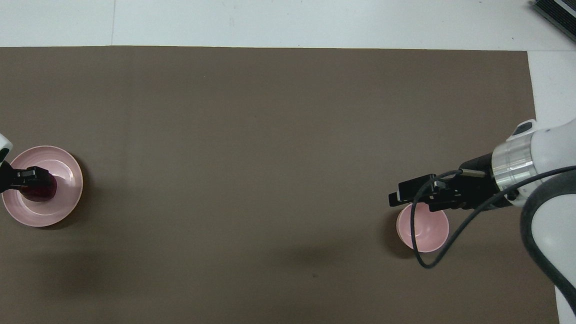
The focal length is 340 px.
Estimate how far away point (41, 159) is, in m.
0.873
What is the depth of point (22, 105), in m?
0.897
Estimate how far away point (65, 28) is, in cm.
93.8
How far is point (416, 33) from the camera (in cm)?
94.4
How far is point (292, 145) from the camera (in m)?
0.896
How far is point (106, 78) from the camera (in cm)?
92.1
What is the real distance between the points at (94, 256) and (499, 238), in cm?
101.4
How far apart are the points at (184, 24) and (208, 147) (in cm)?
35.3
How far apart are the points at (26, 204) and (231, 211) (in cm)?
50.7
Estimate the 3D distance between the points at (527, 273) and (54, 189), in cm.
118.8
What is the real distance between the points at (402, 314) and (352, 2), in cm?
84.6
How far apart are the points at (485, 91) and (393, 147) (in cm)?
30.4
